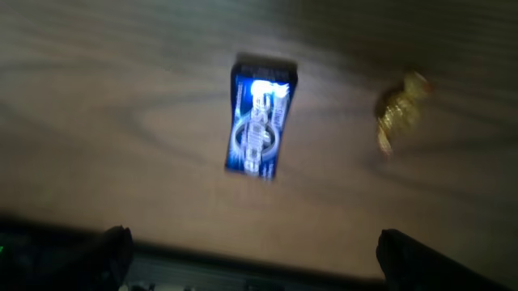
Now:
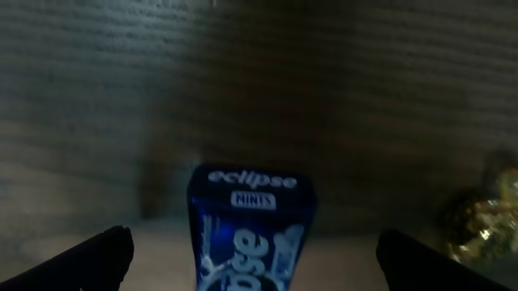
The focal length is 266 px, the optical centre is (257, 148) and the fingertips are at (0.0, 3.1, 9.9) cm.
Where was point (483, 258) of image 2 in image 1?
[394, 128]
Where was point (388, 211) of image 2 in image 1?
[344, 99]
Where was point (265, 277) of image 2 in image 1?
[267, 124]
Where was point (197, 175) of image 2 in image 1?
[236, 66]
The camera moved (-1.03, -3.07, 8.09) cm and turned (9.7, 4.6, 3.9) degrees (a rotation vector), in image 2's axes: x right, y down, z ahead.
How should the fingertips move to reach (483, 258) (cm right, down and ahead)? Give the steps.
In image 1: (394, 128)
Lens distortion: small
With the camera's turn undone = (394, 128) rotated by (-9.7, -4.6, -3.9) degrees = (368, 165)
Disparity in x = 368 - 483 = -115 px
Pixels from centre = 368 - 257 = 111 px
Depth = (focal length * move right - pixels from centre * move ahead) / disparity = (266 * (-1.03) - 111 * 8.09) / (-115) = (-273.98 - 897.99) / (-115) = -1171.97 / (-115) = 10.2 cm
Right of the camera: about 8.8 cm
Down from the camera: about 4.3 cm
From the fingertips = (right, down, depth) - fingertips = (8.8, 4.3, 10.2) - (0.0, 3.1, 9.9) = (8.8, 1.2, 0.3) cm
Would the fingertips close on that exact spot? no
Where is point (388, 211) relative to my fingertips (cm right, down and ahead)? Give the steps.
In image 1: (344, 99)
Lens distortion: small
With the camera's turn undone = (344, 99) rotated by (-9.7, -4.6, -3.9) degrees = (318, 140)
Disparity in y = 140 - 211 = -71 px
Pixels from centre = 140 - 148 = -8 px
Depth = (focal length * move down - pixels from centre * move ahead) / disparity = (266 * (-3.07) - (-8) * 8.09) / (-71) = (-816.62 - (-64.72)) / (-71) = -751.9 / (-71) = 10.6 cm
Right of the camera = (x - centre x) * depth / focal length = (388 - 257) * 10.6 / 266 = 5.2 cm
Down from the camera = (y - centre y) * depth / focal length = (211 - 148) * 10.6 / 266 = 2.5 cm
From the fingertips = (right, down, depth) - fingertips = (5.2, 2.5, 10.6) - (0.0, 3.1, 9.9) = (5.2, -0.6, 0.7) cm
Would the fingertips close on that exact spot? no
